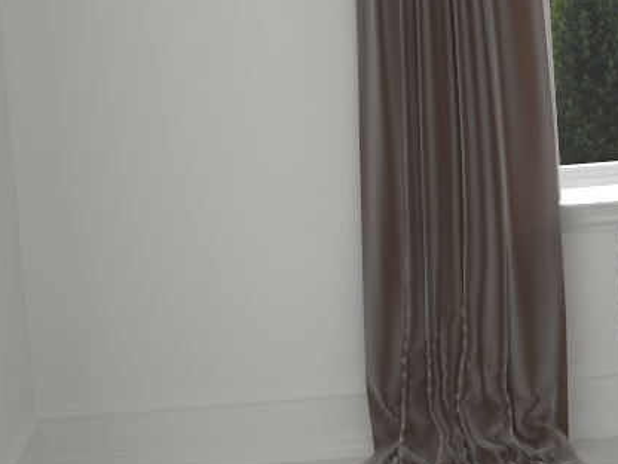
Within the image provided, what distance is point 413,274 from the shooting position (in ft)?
11.9

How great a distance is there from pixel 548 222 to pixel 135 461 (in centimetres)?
134

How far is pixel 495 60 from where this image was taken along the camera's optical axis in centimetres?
355

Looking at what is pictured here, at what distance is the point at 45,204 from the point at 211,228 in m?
0.47

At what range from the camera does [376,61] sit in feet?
11.7

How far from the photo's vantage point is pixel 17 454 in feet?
11.1

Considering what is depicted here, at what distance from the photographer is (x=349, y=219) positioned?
3.73 metres

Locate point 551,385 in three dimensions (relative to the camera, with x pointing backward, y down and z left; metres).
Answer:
(-3.67, 0.42, -0.66)

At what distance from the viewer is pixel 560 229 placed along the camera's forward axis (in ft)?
11.9

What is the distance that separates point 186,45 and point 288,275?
0.71 meters

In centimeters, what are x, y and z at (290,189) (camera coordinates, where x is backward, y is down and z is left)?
(-371, -12, 5)

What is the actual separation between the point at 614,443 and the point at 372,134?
110 centimetres

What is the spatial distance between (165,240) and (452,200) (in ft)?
2.65

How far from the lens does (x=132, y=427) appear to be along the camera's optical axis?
3769mm

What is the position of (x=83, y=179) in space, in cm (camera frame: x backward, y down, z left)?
(-368, -15, 63)

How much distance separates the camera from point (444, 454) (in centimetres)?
358

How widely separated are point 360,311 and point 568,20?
113 centimetres

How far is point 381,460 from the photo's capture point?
367 centimetres
